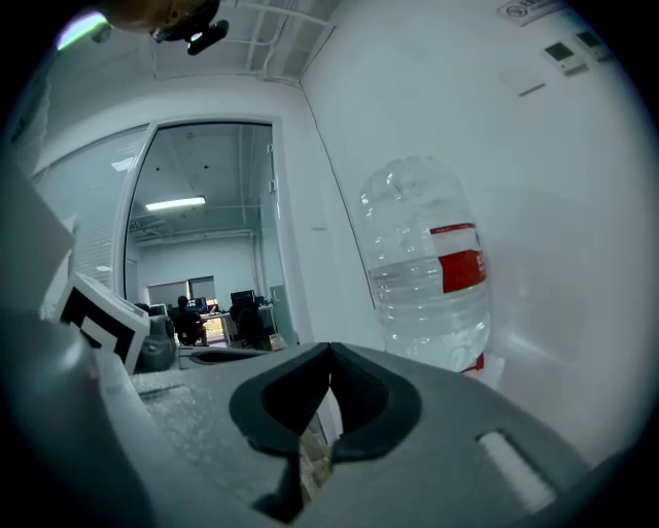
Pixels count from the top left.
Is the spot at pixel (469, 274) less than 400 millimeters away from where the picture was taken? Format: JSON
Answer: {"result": true}
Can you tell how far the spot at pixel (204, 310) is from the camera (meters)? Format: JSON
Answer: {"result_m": 3.227}
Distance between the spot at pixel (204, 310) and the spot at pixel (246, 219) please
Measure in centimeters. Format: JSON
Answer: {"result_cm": 262.2}
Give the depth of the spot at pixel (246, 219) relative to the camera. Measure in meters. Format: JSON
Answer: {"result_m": 3.725}
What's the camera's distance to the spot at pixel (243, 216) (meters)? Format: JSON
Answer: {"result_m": 3.609}
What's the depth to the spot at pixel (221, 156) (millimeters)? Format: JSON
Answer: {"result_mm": 2149}
